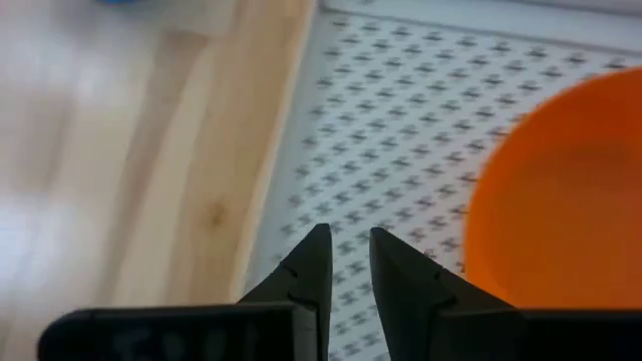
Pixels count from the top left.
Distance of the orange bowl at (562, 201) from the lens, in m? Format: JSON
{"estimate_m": 0.15}

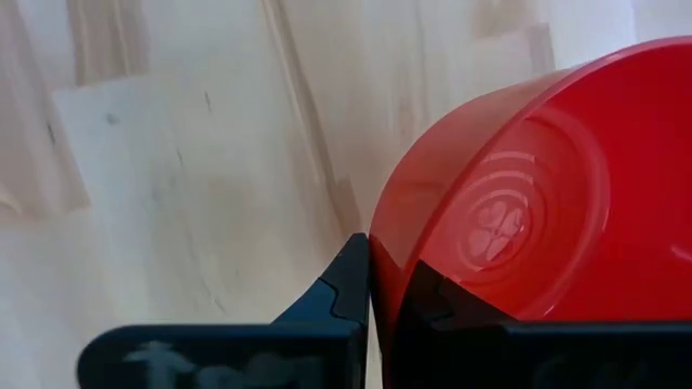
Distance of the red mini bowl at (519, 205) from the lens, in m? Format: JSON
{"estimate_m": 0.13}

